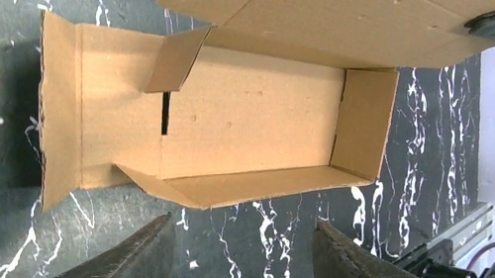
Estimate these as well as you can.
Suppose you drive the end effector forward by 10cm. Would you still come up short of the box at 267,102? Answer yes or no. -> Yes
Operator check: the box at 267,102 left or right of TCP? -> Right
